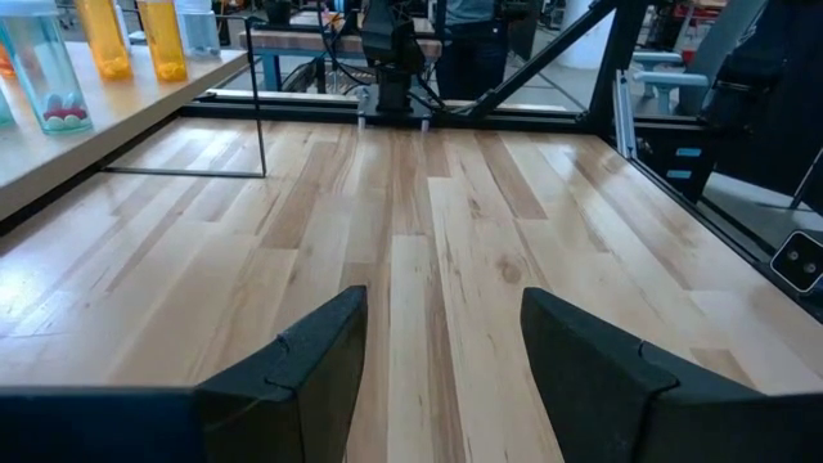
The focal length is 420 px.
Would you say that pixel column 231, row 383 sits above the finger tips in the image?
no
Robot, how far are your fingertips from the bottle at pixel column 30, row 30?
23.5cm
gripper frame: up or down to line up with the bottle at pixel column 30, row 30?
up
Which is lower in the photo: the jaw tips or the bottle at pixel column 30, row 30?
the jaw tips
